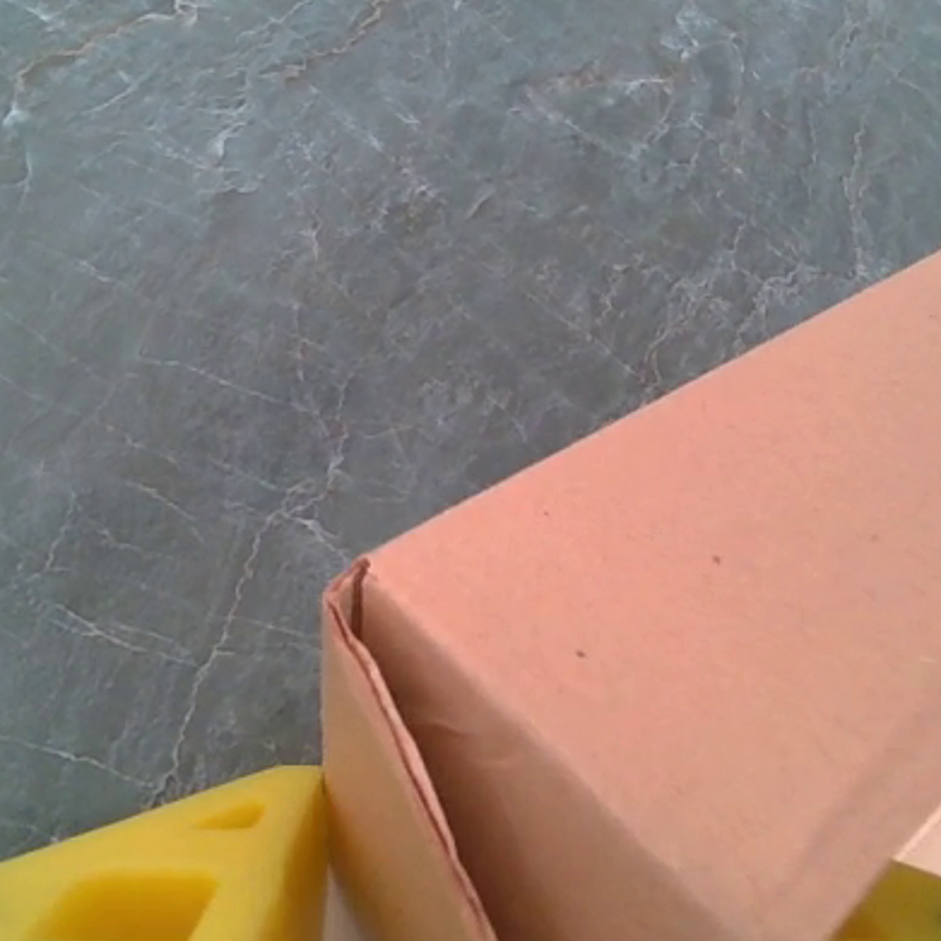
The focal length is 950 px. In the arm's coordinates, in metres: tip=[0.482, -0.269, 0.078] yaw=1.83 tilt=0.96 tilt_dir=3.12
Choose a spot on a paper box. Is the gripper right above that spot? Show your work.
Paper box: pixel (728, 660)
Going straight down, the gripper lands at: (447, 809)
Gap right in the picture ≈ 0.003 m
Gap up in the picture ≈ 0.006 m
Picture right, in the arm's axes = (cos(yaw), sin(yaw)) = (cos(1.83), sin(1.83)) = (-0.256, 0.967)
Picture up, in the arm's axes = (-sin(yaw), cos(yaw)) = (-0.967, -0.256)
Move = gap right × picture right + gap up × picture up = 0.003 × (-0.256, 0.967) + 0.006 × (-0.967, -0.256) = (-0.007, 0.001) m
Target = tip + move = (0.482, -0.269) + (-0.007, 0.001) = (0.475, -0.268) m
Distance to move = √((-0.007)² + 0.001²) = 0.007 m
Lined up (within 0.02 m)? 0.007 < 0.02, so yes
